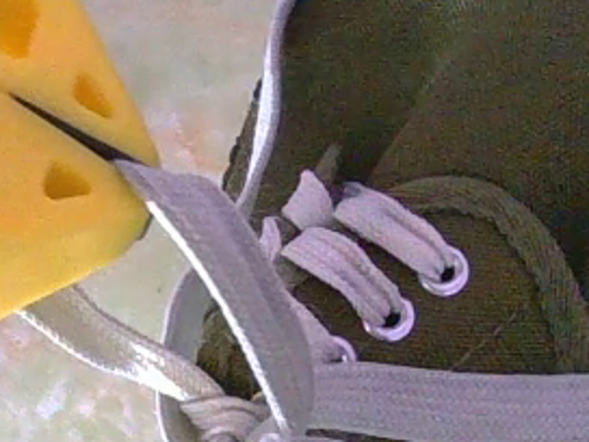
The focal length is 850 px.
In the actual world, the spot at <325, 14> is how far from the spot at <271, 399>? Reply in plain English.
Measured point to point, the spot at <325, 14> and the spot at <271, 399> are 9.8 cm apart.

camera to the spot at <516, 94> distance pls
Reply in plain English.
Relative to the camera, the spot at <516, 94> sits at a depth of 14.5 cm.

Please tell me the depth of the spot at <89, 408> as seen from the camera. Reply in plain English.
The camera is separated from the spot at <89, 408> by 24.1 cm.

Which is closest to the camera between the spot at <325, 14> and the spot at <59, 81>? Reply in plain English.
For the spot at <325, 14> versus the spot at <59, 81>, closer to the camera is the spot at <59, 81>.

